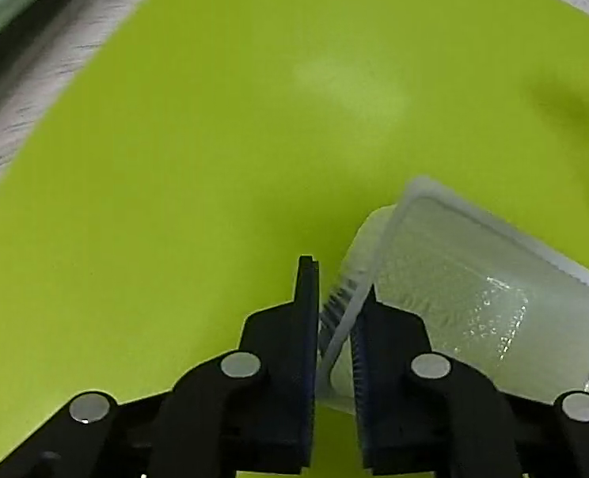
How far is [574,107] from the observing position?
0.876ft

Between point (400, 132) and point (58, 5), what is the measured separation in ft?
0.742

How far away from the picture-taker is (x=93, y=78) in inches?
9.61

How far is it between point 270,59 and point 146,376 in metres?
0.177

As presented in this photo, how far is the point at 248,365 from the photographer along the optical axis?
86 mm

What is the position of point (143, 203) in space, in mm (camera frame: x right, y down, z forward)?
(-72, -15, 223)

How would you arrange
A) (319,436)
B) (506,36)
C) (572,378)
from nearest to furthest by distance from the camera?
1. (572,378)
2. (319,436)
3. (506,36)

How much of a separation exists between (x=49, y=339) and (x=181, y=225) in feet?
0.271

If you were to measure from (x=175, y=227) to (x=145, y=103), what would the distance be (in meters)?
0.072

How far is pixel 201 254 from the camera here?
21.8cm

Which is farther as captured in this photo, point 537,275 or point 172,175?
point 172,175

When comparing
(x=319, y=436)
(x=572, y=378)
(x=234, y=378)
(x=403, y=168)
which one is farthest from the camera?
(x=403, y=168)

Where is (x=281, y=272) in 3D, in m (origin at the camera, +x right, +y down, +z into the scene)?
(-0.006, 0.015, 0.219)

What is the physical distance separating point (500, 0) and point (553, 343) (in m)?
0.272

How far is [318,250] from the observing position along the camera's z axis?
0.733 ft

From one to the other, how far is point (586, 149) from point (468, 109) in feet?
0.271

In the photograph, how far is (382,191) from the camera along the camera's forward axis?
0.236m

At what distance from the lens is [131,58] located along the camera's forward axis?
0.822 feet

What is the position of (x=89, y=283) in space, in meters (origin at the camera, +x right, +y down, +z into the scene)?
(-0.093, 0.023, 0.208)

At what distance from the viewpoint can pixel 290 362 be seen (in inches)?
3.56

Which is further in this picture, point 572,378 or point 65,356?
point 65,356

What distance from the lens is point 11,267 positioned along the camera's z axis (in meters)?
0.206
